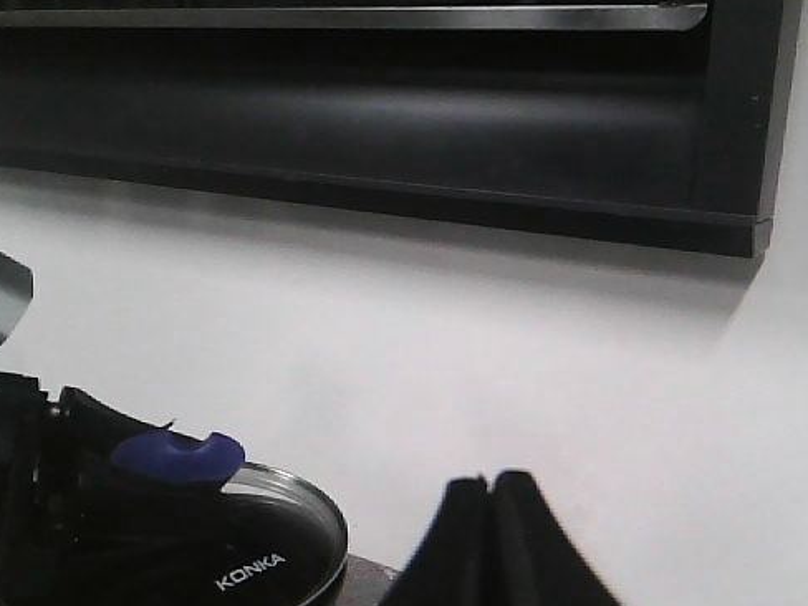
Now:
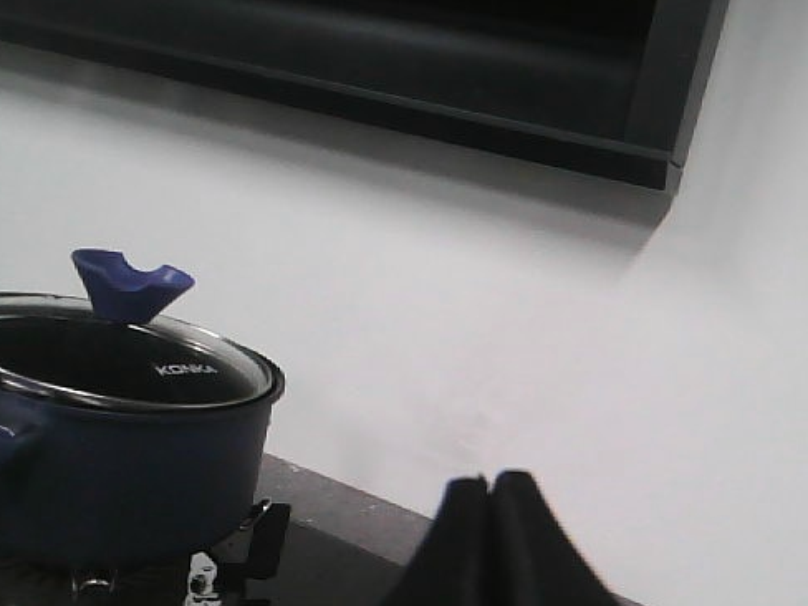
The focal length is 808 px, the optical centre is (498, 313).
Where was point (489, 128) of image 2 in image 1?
[536, 209]
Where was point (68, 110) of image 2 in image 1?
[107, 225]
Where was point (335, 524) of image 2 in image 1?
out of view
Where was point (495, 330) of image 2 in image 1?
[580, 415]
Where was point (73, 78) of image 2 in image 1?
[106, 192]
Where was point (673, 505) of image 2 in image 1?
out of view
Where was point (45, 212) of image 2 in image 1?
[104, 331]
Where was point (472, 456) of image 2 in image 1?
hidden
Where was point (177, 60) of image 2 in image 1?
[197, 173]
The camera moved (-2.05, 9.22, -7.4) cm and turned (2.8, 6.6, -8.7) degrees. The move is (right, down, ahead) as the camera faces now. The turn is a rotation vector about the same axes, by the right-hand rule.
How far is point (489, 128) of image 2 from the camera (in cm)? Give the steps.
Same point in image 1: (536, 209)
Lens distortion: small
With the camera's turn undone = (536, 209) rotated by (-2.8, -6.6, 8.7) degrees = (455, 249)
Disparity in y = 249 − 128 = 121 px
Pixels from centre = 249 − 313 = -64 px
Depth = (focal length × move down − pixels from centre × move ahead) / disparity = (808 × 9.22 − (-64) × (-7.4)) / 121 = (7449.76 − 473.6) / 121 = 6976.16 / 121 = 57.7 cm
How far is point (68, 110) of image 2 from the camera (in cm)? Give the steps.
Same point in image 1: (107, 225)
Lens distortion: small
With the camera's turn undone = (107, 225) rotated by (-2.8, -6.6, 8.7) degrees = (4, 192)
Disparity in y = 192 − 110 = 82 px
Pixels from centre = 192 − 313 = -121 px
Depth = (focal length × move down − pixels from centre × move ahead) / disparity = (808 × 9.22 − (-121) × (-7.4)) / 82 = (7449.76 − 895.4) / 82 = 6554.36 / 82 = 79.9 cm
